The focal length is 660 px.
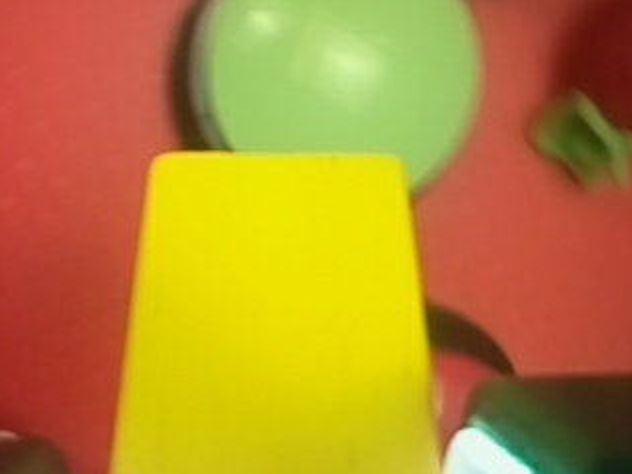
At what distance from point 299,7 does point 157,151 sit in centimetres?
5.9

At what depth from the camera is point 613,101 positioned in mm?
194

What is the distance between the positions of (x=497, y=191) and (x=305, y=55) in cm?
8.4

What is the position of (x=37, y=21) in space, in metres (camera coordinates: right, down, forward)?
(-0.078, -0.061, 0.179)

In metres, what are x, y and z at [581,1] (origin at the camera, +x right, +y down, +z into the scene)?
(0.085, -0.076, 0.214)

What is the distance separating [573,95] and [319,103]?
0.283ft

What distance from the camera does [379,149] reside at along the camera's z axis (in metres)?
0.172

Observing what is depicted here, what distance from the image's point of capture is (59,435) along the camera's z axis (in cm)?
19.3

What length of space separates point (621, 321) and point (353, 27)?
0.462ft

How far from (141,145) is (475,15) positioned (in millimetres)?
110

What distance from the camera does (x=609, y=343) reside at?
0.755ft

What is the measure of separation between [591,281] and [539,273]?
0.78 inches

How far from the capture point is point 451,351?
189 millimetres

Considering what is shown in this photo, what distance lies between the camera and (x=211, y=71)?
0.536 feet

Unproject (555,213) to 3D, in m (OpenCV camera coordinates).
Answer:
(0.078, -0.008, 0.220)

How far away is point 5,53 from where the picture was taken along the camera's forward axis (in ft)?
0.583

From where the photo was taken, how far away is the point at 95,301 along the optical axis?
19.0 cm

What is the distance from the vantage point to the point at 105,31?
183mm
